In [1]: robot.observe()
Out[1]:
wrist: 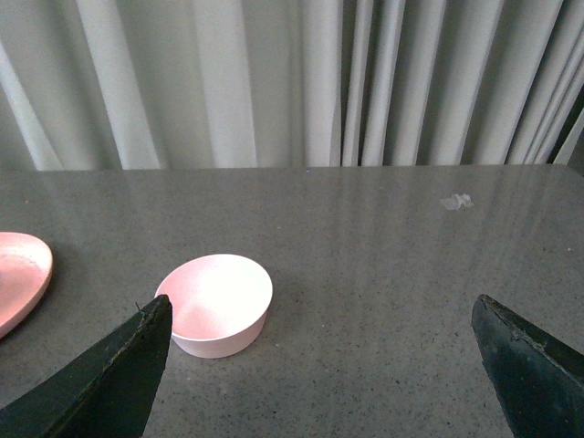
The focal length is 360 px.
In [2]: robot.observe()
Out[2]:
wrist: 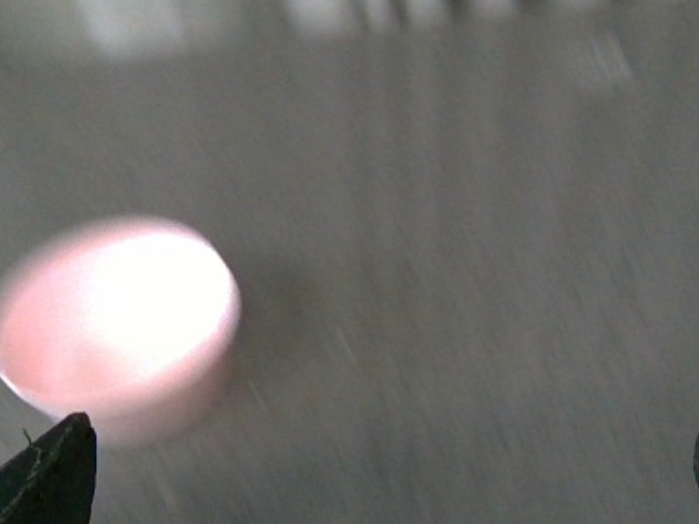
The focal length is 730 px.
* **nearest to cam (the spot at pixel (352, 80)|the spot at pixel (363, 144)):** spot at pixel (363, 144)
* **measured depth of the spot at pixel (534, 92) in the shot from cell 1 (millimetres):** 635
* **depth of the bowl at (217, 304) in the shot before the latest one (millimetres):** 414
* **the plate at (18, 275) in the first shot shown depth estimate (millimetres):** 449
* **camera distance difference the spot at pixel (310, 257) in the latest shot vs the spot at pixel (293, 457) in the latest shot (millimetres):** 111
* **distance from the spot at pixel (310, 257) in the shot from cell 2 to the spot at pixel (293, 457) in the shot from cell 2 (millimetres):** 147
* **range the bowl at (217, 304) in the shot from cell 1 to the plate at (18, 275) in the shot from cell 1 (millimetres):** 260
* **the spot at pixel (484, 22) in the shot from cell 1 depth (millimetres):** 565
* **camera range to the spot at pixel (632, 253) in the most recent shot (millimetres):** 447
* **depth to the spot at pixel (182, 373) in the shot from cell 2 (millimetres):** 337
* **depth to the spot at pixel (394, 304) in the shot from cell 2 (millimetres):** 419
